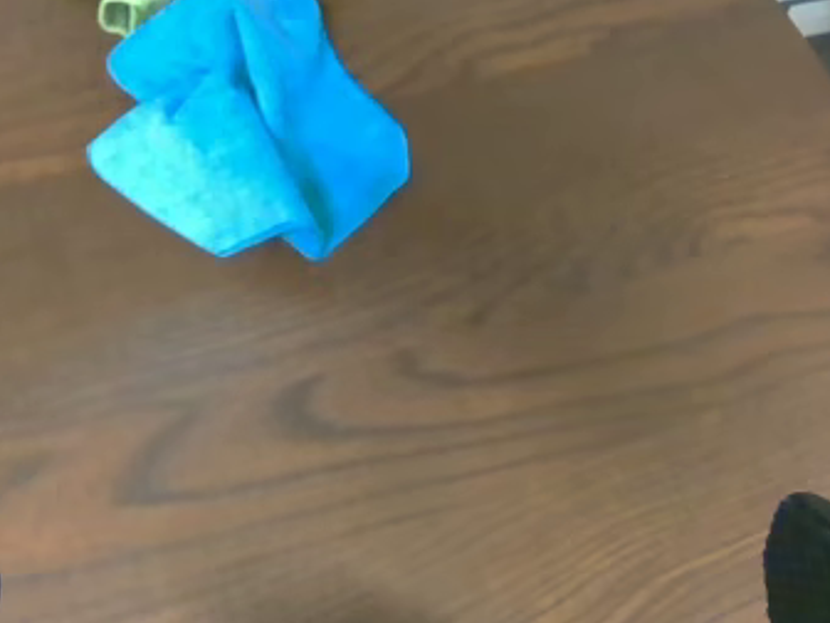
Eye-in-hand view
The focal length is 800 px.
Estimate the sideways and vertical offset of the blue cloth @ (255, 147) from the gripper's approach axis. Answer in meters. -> left by 0.068, then down by 0.065
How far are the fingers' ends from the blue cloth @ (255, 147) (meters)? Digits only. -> 0.403
